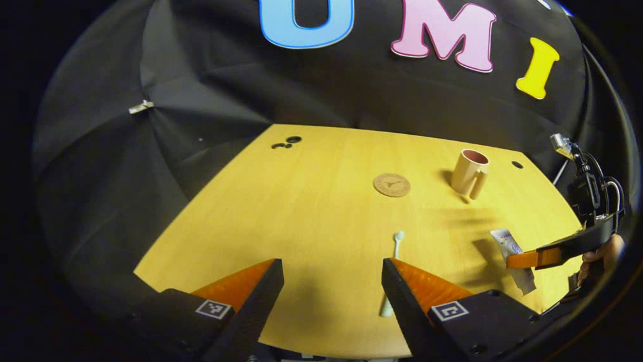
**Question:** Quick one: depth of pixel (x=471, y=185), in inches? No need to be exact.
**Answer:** Looks like 15 inches.

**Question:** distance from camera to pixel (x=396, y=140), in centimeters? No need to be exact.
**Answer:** It's roughly 66 centimeters from the lens.

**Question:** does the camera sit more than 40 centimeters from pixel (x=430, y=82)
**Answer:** Yes.

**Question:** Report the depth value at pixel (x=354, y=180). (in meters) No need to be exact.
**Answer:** Depth: 0.47 meters.

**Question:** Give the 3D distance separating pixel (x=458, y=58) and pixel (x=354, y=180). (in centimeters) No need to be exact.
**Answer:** Estimated: 54 centimeters.

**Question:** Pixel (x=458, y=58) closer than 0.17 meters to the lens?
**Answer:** No.

